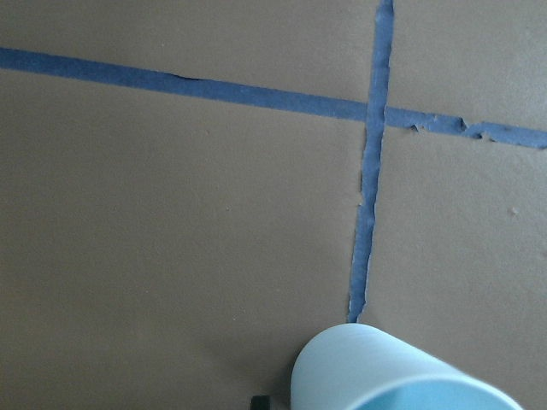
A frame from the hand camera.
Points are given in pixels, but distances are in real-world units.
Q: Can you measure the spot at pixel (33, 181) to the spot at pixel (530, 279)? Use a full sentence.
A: The real-world distance between the spot at pixel (33, 181) and the spot at pixel (530, 279) is approximately 25.2 centimeters.
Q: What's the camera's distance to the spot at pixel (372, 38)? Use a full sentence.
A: The spot at pixel (372, 38) has a depth from the camera of 20.4 centimeters.
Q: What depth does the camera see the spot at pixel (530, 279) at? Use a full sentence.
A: The camera is separated from the spot at pixel (530, 279) by 20.8 centimeters.
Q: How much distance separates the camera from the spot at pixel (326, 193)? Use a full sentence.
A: Seen from the camera, the spot at pixel (326, 193) lies at a depth of 19.8 centimeters.
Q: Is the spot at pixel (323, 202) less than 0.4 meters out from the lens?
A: yes
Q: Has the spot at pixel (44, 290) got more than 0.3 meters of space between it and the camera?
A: no
